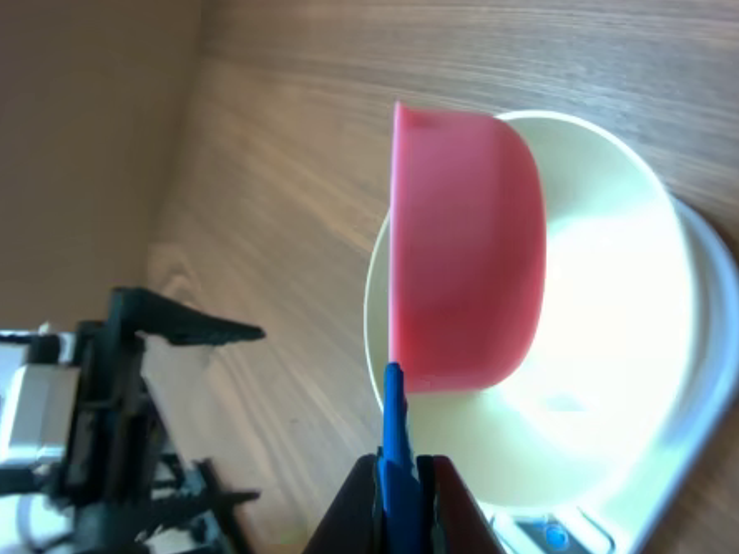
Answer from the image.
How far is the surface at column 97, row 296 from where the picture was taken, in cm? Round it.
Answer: It's 94 centimeters away.
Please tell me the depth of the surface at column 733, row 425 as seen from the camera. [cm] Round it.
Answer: Somewhere near 23 centimeters.
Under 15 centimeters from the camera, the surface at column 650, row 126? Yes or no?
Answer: no
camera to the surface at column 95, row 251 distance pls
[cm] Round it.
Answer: It's 91 centimeters away.
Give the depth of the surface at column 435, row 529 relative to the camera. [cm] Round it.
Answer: 7 centimeters, roughly.
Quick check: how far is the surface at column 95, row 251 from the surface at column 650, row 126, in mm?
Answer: My estimate is 865 millimeters.
